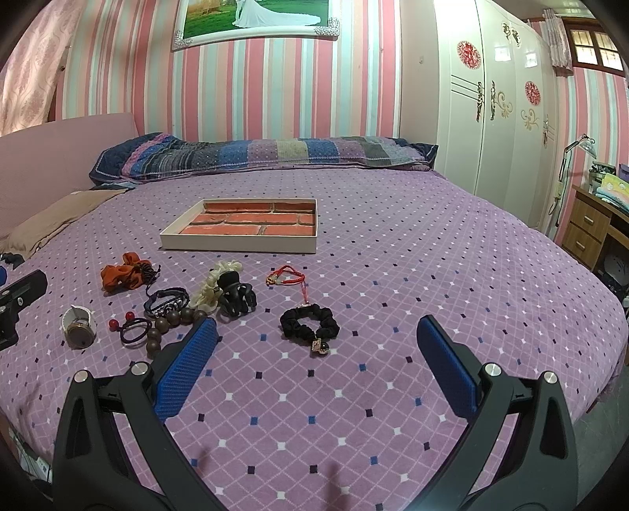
- measured depth of pixel x=196, y=227: 55.6 cm
- measured depth of pixel x=197, y=195: 81.6 cm
- measured depth of pixel x=306, y=184: 95.1 cm
- measured depth of pixel x=291, y=383: 21.5 cm
- measured depth of pixel x=405, y=156: 135.9 cm
- measured depth of pixel x=253, y=137: 174.3 cm
- sensor-to-pixel x=122, y=325 distance: 25.2 cm
